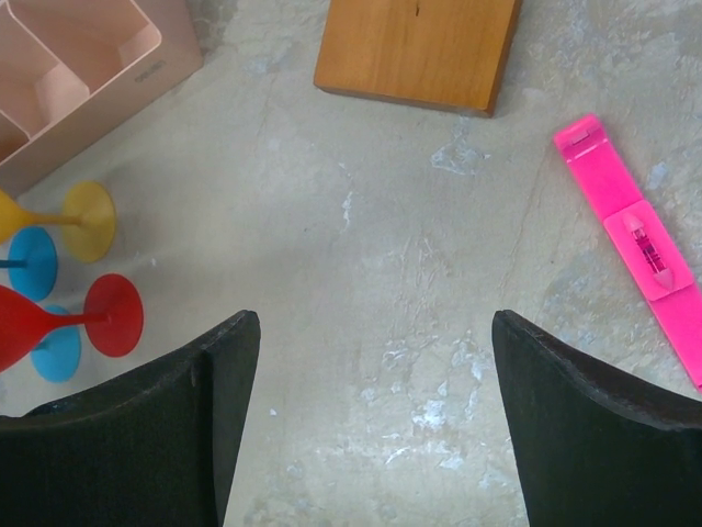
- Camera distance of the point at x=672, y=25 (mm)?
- ~244 millimetres.
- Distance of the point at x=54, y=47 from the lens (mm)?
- ~370 millimetres.
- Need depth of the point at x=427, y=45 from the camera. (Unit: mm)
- ~284 millimetres.
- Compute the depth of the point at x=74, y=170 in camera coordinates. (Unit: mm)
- ~460 millimetres.
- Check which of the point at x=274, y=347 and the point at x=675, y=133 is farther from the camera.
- The point at x=274, y=347.
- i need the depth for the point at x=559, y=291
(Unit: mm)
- ~270 millimetres.
